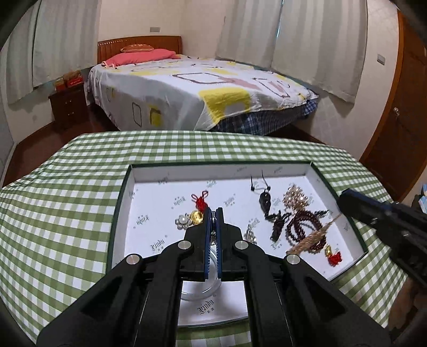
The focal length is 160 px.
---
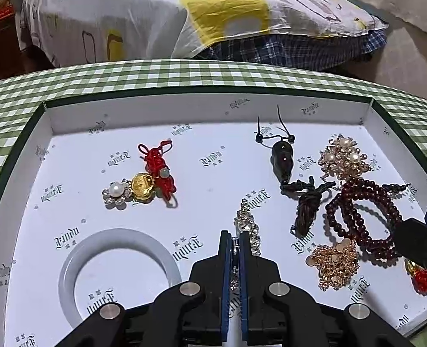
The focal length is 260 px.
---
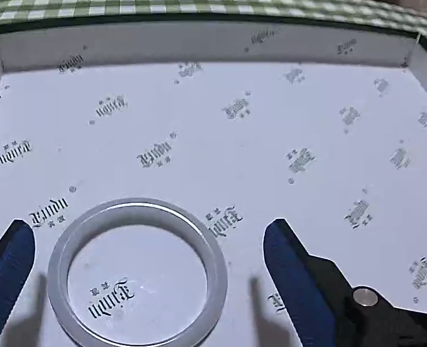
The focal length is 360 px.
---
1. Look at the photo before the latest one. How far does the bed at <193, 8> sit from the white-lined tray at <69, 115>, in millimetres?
275 mm
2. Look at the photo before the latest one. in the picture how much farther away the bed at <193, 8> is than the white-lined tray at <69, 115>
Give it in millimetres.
150 mm
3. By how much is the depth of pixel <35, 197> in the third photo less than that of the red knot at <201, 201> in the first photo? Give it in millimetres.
72 mm
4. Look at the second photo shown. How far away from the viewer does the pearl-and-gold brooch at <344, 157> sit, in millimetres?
185 mm
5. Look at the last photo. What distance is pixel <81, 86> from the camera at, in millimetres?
195 mm
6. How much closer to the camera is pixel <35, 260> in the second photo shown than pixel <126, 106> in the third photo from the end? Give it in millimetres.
597 mm
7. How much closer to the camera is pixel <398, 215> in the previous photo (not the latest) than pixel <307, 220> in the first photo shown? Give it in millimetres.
65 mm
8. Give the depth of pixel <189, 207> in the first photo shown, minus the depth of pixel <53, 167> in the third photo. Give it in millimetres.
63 mm
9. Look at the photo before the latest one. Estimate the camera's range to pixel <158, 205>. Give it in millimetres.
161 mm
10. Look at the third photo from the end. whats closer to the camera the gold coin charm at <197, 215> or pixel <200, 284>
pixel <200, 284>
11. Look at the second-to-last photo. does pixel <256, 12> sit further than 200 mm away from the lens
yes
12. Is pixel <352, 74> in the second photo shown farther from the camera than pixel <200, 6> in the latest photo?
yes
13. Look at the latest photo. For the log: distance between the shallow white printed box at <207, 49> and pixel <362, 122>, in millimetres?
111 mm
